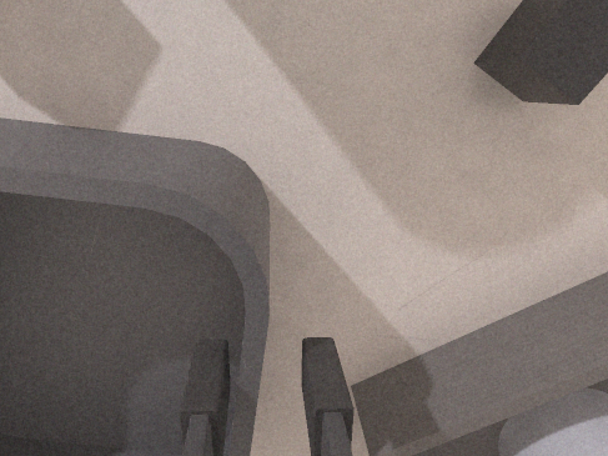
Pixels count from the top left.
tool tip to the cube at pixel (559,44) along axis:
2.4 cm
axial distance tip to the surface at (406,191):
5.2 cm
the bin at pixel (53,305) lateral offset from jaws:
left 10.0 cm
the tray at pixel (514,381) left-right relation to gripper:
right
gripper advance to level with the surface at (276,70):
5.3 cm
fingertip-to-surface at (458,252) distance:
10.2 cm
tool-frame up/down offset to the tray at pixel (514,381):
down 2.8 cm
alignment offset from the gripper axis to the cube at pixel (559,44):
right 9.1 cm, then up 9.7 cm
